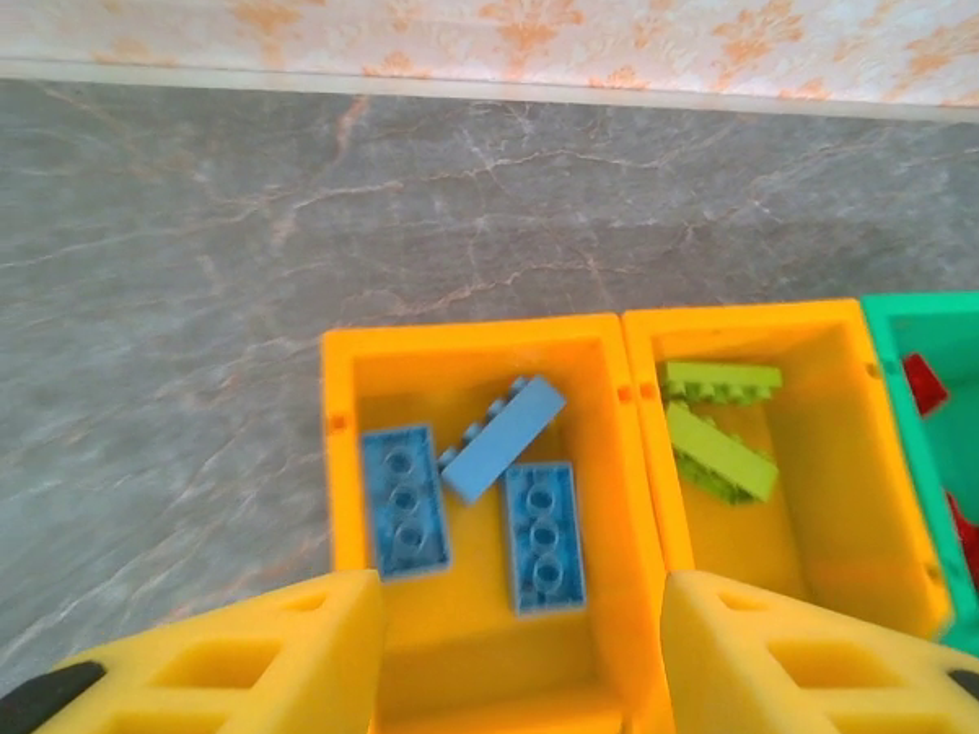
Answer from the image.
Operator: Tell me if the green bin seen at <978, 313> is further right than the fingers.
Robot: Yes
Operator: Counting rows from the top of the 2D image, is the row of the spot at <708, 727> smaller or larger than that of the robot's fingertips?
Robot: Larger
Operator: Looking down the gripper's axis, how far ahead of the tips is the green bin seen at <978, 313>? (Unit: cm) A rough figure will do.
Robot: 23
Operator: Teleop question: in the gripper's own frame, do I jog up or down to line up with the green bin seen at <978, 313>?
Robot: down
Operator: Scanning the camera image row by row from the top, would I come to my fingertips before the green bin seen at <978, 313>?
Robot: No
